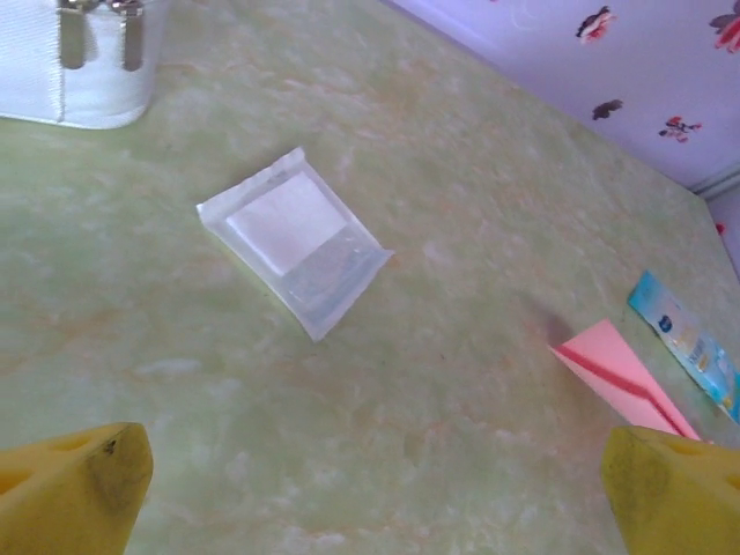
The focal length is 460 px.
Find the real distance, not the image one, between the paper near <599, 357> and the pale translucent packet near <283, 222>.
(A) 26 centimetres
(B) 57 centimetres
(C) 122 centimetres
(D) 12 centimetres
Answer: A
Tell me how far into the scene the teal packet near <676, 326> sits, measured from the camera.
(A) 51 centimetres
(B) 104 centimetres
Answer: A
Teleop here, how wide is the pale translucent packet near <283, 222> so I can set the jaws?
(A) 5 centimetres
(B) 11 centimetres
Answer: B
